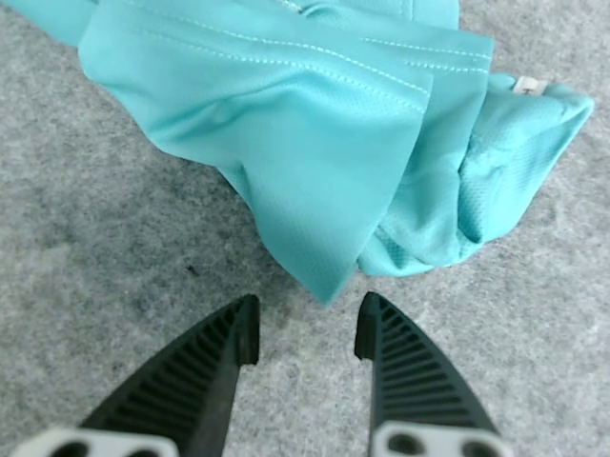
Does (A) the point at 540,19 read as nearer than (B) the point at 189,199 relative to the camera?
No

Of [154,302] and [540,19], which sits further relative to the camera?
[540,19]

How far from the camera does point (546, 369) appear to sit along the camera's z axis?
0.159 meters

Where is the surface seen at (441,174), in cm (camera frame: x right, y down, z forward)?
(3.9, -1.7, 13.2)

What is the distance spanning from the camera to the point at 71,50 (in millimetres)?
161

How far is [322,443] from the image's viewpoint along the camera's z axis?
0.144 m

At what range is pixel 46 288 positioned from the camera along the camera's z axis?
5.58 inches

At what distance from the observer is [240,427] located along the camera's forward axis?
141 mm

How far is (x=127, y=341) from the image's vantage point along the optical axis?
14.2 cm

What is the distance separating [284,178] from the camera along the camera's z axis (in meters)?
0.131

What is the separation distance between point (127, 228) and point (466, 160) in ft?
0.379

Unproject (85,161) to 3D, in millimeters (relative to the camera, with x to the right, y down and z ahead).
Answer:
(-81, -24, 153)

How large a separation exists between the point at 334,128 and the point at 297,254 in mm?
42

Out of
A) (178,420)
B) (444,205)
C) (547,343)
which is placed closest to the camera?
(178,420)

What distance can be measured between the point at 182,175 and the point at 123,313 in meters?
0.052

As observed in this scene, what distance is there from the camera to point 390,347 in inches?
3.98

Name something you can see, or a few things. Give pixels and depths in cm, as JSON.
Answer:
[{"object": "teal shirt", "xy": [315, 182], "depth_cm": 13.0}]

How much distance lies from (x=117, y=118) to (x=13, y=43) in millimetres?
49
